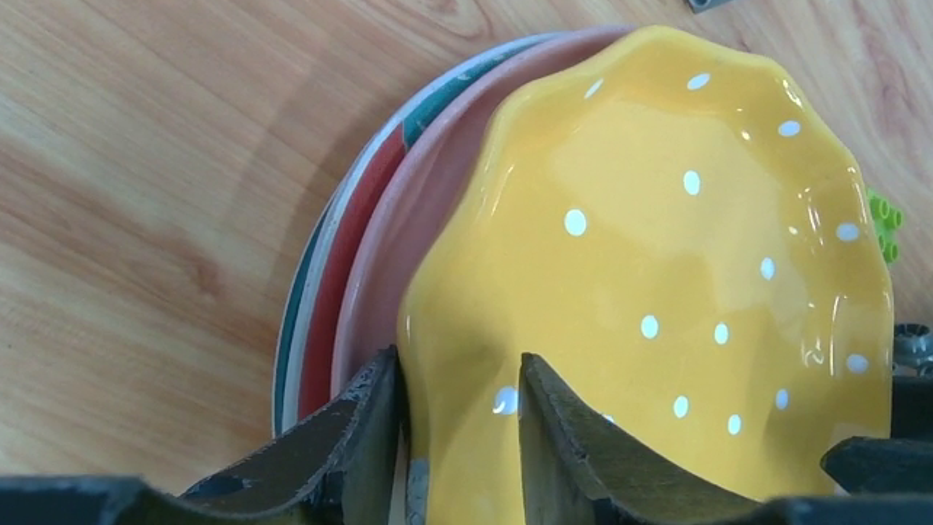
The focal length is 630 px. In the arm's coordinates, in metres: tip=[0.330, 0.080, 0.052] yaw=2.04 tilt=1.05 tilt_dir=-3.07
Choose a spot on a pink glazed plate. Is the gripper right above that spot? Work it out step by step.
Pink glazed plate: pixel (423, 191)
Where the gripper would land: (461, 365)
Error right in the image: about -0.012 m
Error up in the image: about 0.040 m
Image right, in the arm's axes = (cos(yaw), sin(yaw)) = (cos(2.04), sin(2.04)) = (-0.452, 0.892)
Image up, in the arm's axes = (-sin(yaw), cos(yaw)) = (-0.892, -0.452)
Move = error right * image right + error up * image up = -0.012 * (-0.452, 0.892) + 0.040 * (-0.892, -0.452) = (-0.030, -0.029) m
Target = tip + move = (0.330, 0.080) + (-0.030, -0.029) = (0.300, 0.051) m
Length of the move = sqrt((-0.030)^2 + (-0.029)^2) = 0.042 m
Lined up (within 0.02 m)? 0.042 >= 0.02, so no
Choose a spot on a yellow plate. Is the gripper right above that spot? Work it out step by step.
Yellow plate: pixel (654, 253)
Where the gripper would land: (461, 365)
Error right in the image: about 0.060 m
Error up in the image: about 0.030 m
Image right, in the arm's axes = (cos(yaw), sin(yaw)) = (cos(2.04), sin(2.04)) = (-0.452, 0.892)
Image up, in the arm's axes = (-sin(yaw), cos(yaw)) = (-0.892, -0.452)
Move = error right * image right + error up * image up = 0.060 * (-0.452, 0.892) + 0.030 * (-0.892, -0.452) = (-0.054, 0.040) m
Target = tip + move = (0.330, 0.080) + (-0.054, 0.040) = (0.276, 0.120) m
Length of the move = sqrt((-0.054)^2 + 0.040^2) = 0.067 m
Lined up (within 0.02 m)? 0.067 >= 0.02, so no
